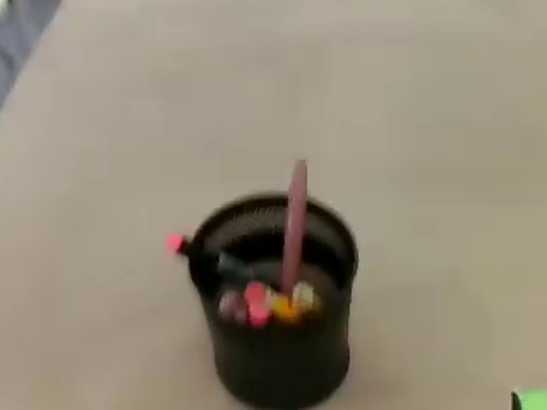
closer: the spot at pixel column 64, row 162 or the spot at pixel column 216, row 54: The spot at pixel column 64, row 162
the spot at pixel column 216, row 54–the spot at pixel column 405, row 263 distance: 30.6 centimetres
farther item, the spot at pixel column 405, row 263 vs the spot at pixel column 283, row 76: The spot at pixel column 283, row 76
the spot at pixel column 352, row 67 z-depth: 57.7 centimetres
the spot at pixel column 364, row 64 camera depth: 58.2 centimetres
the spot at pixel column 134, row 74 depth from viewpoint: 59.1 centimetres
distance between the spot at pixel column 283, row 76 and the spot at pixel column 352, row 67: 6.6 centimetres
